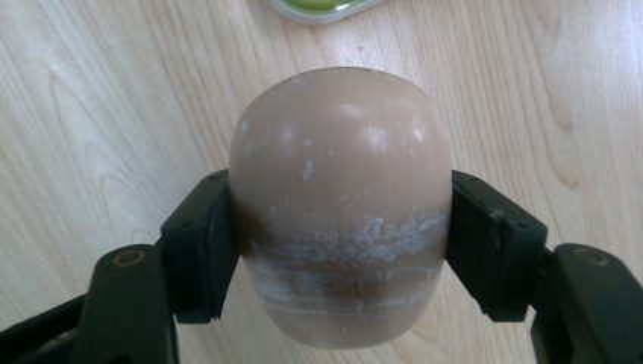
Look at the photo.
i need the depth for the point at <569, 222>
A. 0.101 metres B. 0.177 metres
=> B. 0.177 metres
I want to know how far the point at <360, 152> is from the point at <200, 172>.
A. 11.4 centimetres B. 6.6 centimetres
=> A. 11.4 centimetres
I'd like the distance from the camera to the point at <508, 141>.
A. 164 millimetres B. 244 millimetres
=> A. 164 millimetres
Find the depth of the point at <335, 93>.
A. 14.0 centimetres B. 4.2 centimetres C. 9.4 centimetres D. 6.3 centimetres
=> D. 6.3 centimetres
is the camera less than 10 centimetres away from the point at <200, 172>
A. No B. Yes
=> A. No
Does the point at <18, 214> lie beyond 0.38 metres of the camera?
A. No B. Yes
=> A. No
